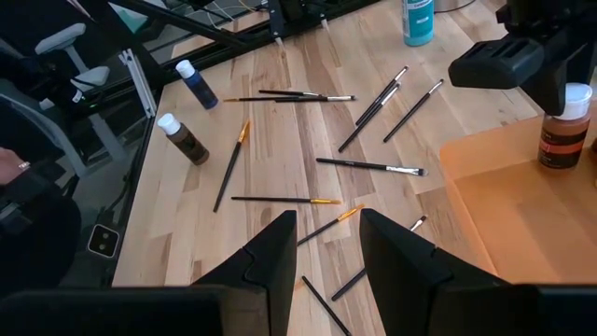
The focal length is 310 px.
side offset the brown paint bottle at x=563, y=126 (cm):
23.0 to the right
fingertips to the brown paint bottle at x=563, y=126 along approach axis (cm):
18.2
